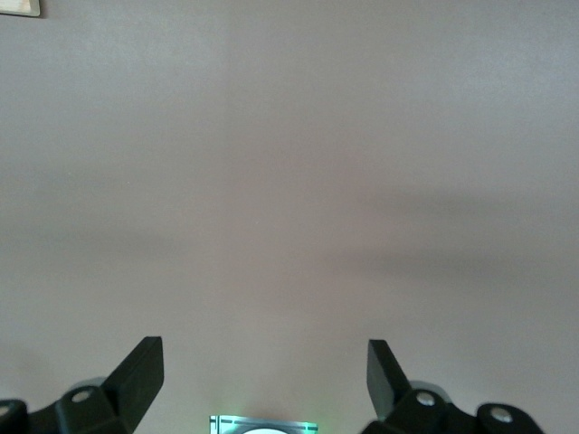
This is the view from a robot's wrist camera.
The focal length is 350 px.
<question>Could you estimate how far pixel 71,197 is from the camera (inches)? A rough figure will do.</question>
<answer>20 in from the camera.</answer>
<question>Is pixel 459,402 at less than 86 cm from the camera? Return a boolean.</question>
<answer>True</answer>
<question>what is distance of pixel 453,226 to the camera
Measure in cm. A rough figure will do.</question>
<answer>About 51 cm from the camera.</answer>
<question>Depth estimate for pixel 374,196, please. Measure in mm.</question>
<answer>496 mm, roughly.</answer>
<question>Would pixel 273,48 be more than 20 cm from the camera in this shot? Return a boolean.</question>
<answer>True</answer>
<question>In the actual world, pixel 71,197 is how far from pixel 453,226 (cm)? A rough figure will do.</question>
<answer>It comes to 56 cm.</answer>
